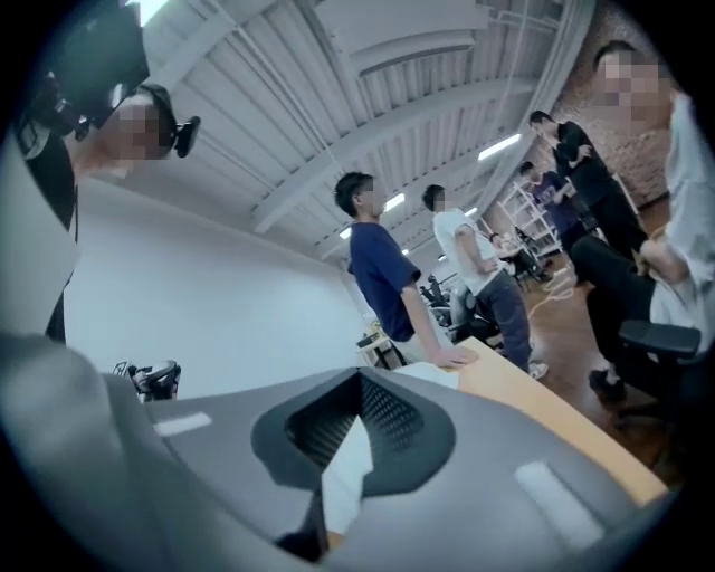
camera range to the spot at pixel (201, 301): 1.1 metres
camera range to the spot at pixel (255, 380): 1.2 metres
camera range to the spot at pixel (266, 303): 1.9 metres
